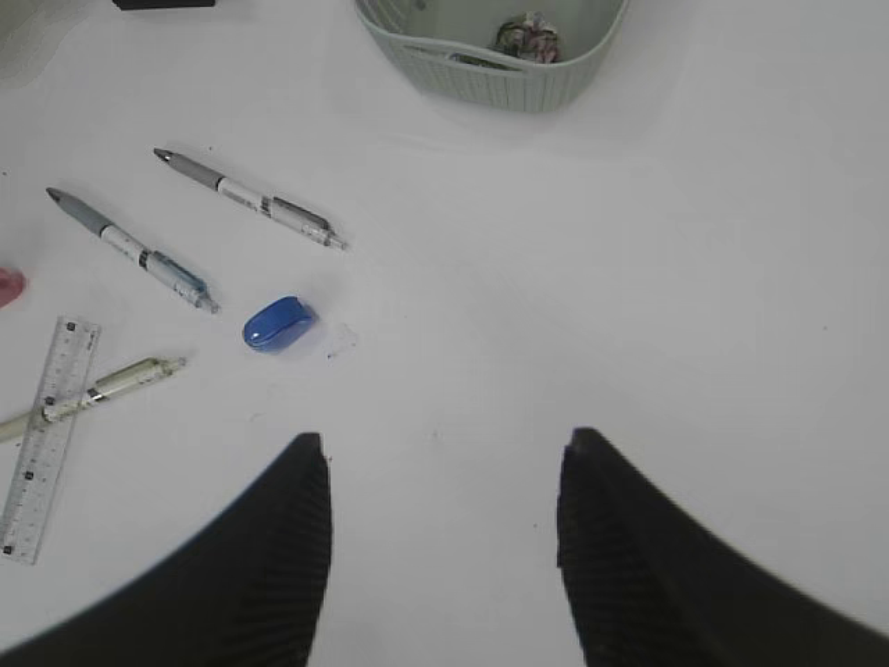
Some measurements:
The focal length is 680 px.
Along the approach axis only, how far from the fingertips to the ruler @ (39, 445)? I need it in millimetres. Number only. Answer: 278
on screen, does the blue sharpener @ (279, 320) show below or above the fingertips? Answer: Above.
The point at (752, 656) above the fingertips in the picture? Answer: No.
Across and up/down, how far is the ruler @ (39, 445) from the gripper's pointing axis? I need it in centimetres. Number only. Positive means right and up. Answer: -25.7, -19.4
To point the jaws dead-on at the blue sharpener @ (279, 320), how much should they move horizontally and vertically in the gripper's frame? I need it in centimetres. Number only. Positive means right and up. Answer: -9.2, -10.4
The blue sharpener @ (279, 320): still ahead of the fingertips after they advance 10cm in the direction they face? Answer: Yes.
